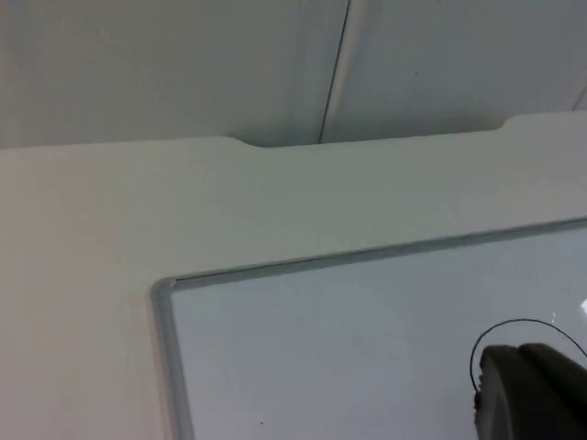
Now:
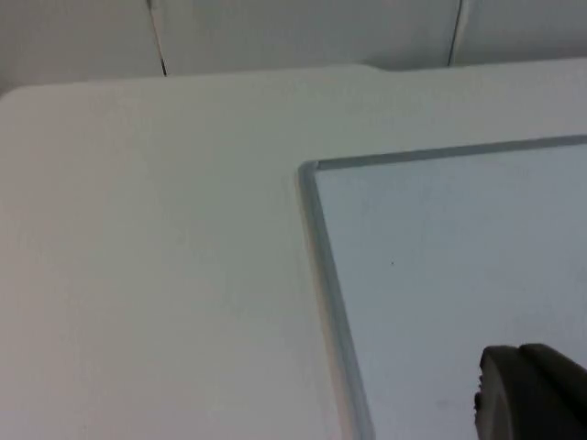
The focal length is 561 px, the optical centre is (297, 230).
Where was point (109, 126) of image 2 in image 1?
out of view
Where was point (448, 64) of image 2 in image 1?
[321, 134]
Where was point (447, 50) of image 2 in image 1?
[319, 121]
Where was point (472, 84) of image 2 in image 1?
[346, 166]
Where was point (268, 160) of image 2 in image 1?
[113, 277]
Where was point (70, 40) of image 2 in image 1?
out of view
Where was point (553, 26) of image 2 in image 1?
[425, 98]
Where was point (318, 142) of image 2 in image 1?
[176, 247]
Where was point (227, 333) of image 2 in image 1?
out of view
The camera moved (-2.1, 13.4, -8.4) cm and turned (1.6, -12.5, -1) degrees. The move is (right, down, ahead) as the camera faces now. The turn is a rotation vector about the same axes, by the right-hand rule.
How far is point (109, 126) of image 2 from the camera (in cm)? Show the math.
Match in image 1: out of view, so can't triangulate
Depth by eye ≈ 66.9 cm
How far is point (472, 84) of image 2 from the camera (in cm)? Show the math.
Match in image 1: (346, 166)
Lens distortion: small
Corrected for the turn = (346, 166) rotated by (-1.6, 12.5, 1) degrees = (475, 181)
Disparity in y = 181 − 84 = 97 px
Pixels from centre = 181 − 230 = -49 px
Depth = (focal length × move down − pixels from centre × move ahead) ÷ disparity = (561 × 13.4 − (-49) × (-8.4)) ÷ 97 = (7517.4 − 411.6) ÷ 97 = 7105.8 ÷ 97 = 73.3 cm
